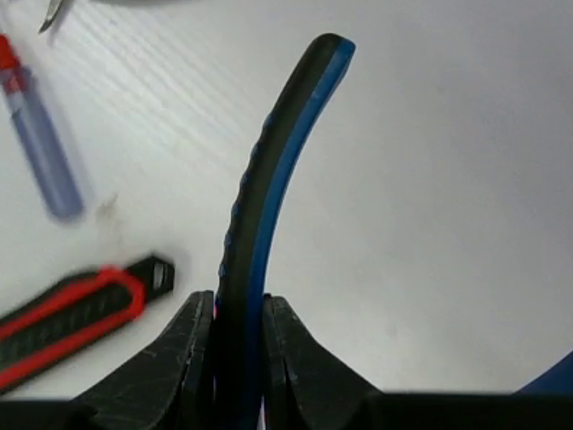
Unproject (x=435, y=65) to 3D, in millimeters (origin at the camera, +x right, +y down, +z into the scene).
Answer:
(70, -70, 276)

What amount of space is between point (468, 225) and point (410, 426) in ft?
0.839

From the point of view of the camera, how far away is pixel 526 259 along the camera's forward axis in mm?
280

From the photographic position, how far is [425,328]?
272mm

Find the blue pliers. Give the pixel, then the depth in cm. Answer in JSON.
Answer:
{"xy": [277, 158], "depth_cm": 12.6}

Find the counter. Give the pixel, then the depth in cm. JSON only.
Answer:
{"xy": [474, 100], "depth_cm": 27.8}

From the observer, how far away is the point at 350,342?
0.266m

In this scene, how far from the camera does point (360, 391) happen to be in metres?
0.083

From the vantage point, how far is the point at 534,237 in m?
0.281

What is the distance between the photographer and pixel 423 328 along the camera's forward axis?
0.272m

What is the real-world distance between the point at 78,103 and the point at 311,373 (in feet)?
0.669

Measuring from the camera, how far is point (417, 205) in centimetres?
27.3

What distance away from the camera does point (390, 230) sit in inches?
10.66

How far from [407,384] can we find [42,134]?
20.1 centimetres

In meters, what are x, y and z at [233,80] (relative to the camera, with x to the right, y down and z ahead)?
(-0.025, -0.062, 0.262)

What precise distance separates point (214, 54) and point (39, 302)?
135mm

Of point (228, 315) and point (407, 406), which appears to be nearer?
point (407, 406)

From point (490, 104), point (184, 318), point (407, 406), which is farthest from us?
point (490, 104)

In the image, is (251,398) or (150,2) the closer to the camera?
(251,398)
